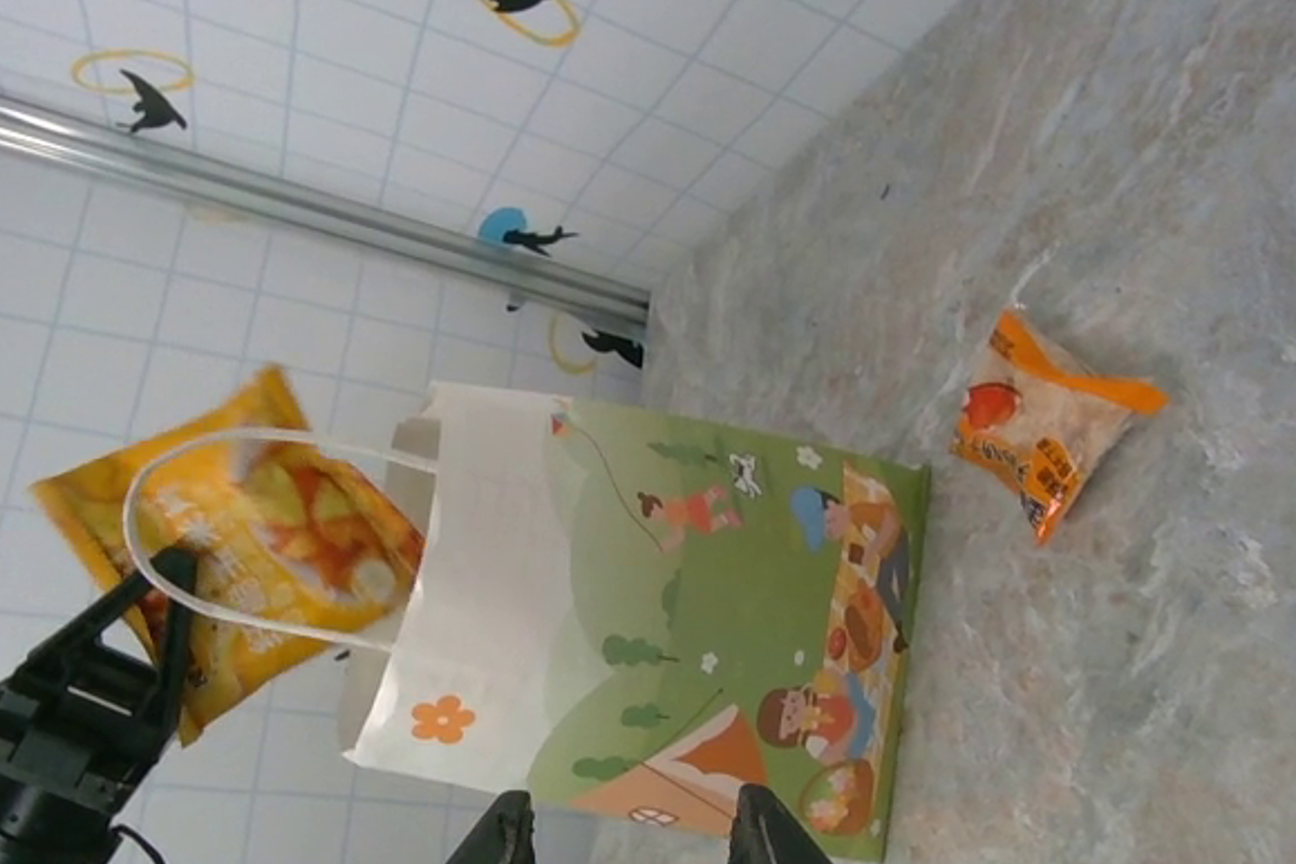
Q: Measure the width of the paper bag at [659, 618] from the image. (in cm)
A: 18.1 cm
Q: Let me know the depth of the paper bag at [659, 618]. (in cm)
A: 36.1 cm
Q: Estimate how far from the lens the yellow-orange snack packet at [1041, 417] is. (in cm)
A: 37.5 cm
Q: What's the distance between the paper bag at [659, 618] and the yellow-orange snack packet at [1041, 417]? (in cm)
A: 18.7 cm
